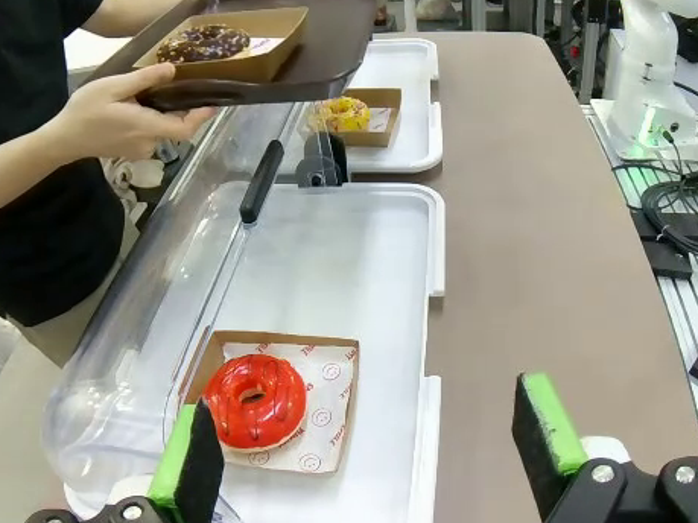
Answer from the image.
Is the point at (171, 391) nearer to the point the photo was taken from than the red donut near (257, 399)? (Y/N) Y
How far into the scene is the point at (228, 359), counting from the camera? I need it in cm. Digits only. 50.4
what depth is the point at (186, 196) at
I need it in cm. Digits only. 44.1
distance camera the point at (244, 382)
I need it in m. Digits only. 0.464
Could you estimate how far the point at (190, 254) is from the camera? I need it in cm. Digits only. 37.4
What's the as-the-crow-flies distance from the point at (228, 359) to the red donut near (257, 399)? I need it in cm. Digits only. 6.4
